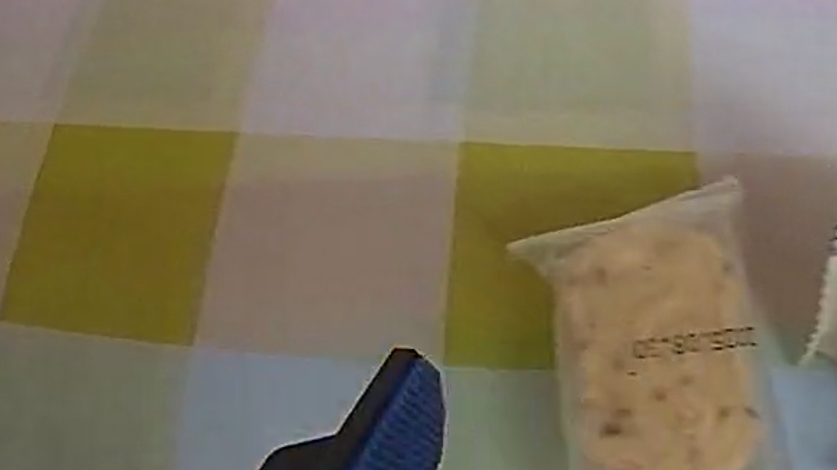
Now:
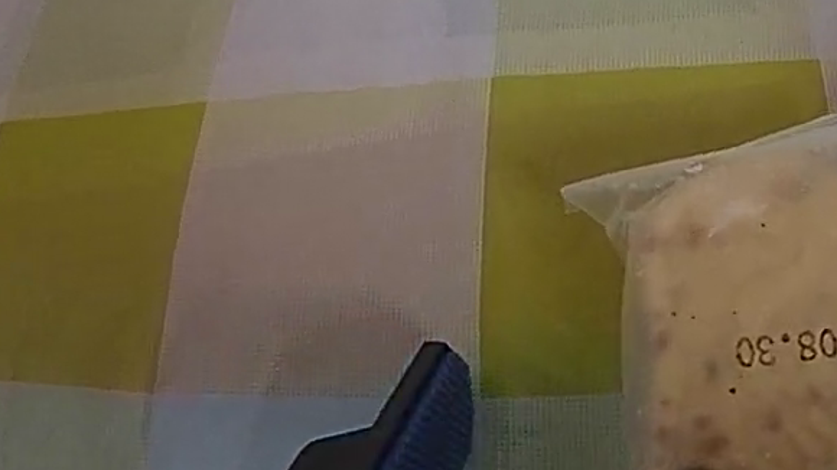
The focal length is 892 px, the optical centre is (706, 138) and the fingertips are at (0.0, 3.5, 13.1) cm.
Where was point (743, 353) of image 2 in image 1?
[639, 350]
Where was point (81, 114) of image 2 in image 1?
[123, 128]
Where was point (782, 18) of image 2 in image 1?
[675, 118]
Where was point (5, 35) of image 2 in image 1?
[51, 50]
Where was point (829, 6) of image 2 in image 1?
[709, 112]
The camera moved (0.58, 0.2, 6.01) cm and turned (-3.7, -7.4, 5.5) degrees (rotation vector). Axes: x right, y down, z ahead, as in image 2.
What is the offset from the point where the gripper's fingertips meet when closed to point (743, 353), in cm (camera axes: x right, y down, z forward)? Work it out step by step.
Match in image 1: (639, 350)
Lens distortion: small
Without the rotation = (639, 350) rotated by (3.7, 7.4, -5.5) degrees = (772, 290)
Shift in y = 290 - 353 = -63 px
Pixels from centre = 290 - 138 = 152 px
Depth = (focal length × move down - pixels from centre × move ahead) / shift = (892 × 0.2 - 152 × 6.01) / (-63) = (178.4 - 913.52) / (-63) = -735.12 / (-63) = 11.7 cm
Right of the camera = (x - centre x) × depth / focal length = (743 - 706) × 11.7 / 892 = 0.5 cm
Down from the camera = (y - centre y) × depth / focal length = (353 - 138) × 11.7 / 892 = 2.8 cm
From the fingertips = (right, down, depth) - fingertips = (0.5, 2.8, 11.7) - (0.0, 3.5, 13.1) = (0.5, -0.7, -1.4) cm
Between the fingers? yes
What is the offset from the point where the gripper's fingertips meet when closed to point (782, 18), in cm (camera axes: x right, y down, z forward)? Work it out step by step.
Match in image 1: (675, 118)
Lens distortion: small
Without the rotation = (675, 118) rotated by (3.7, 7.4, -5.5) degrees = (786, 58)
Shift in y = 58 - 18 = 40 px
Pixels from centre = 58 - 138 = -80 px
Depth = (focal length × move down - pixels from centre × move ahead) / shift = (892 × 0.2 - (-80) × 6.01) / 40 = (178.4 - (-480.8)) / 40 = 659.2 / 40 = 16.5 cm
Right of the camera = (x - centre x) × depth / focal length = (782 - 706) × 16.5 / 892 = 1.4 cm
Down from the camera = (y - centre y) × depth / focal length = (18 - 138) × 16.5 / 892 = -2.2 cm
From the fingertips = (right, down, depth) - fingertips = (1.4, -2.2, 16.5) - (0.0, 3.5, 13.1) = (1.4, -5.7, 3.4) cm
Between the fingers? no
